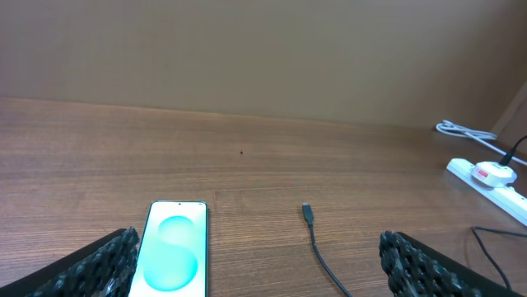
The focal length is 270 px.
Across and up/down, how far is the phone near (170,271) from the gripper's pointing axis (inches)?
The gripper should go 3.5 inches left and 5.8 inches down.
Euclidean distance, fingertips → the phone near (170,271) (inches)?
The gap is 8.0 inches.
